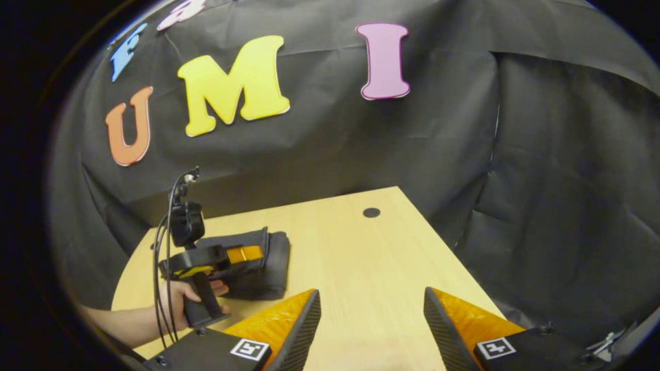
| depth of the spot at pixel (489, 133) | 597 millimetres |
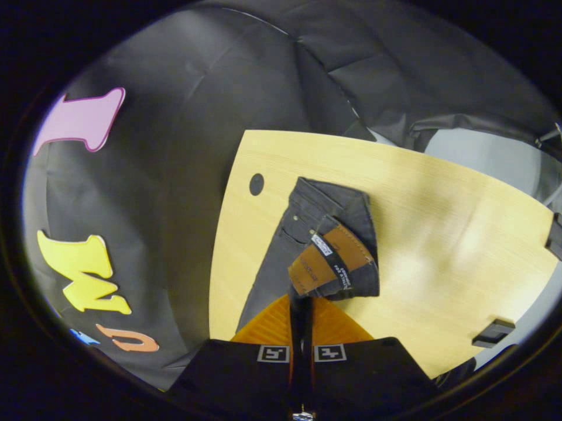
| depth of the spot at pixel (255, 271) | 419 millimetres |
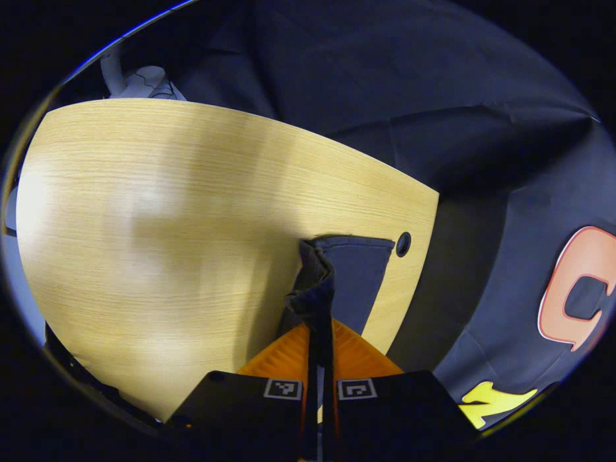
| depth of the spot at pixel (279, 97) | 540 millimetres |
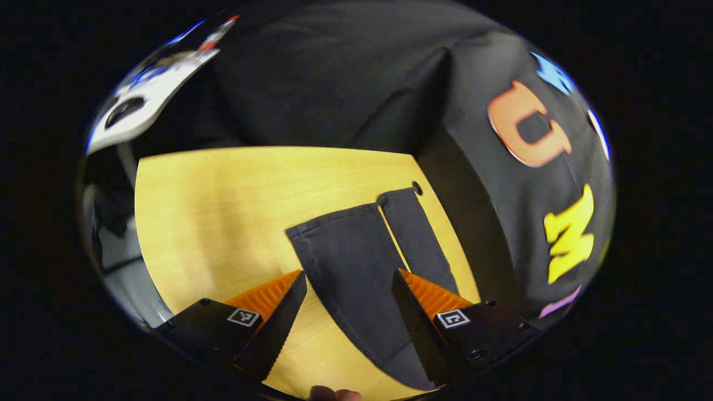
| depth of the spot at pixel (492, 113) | 370 millimetres |
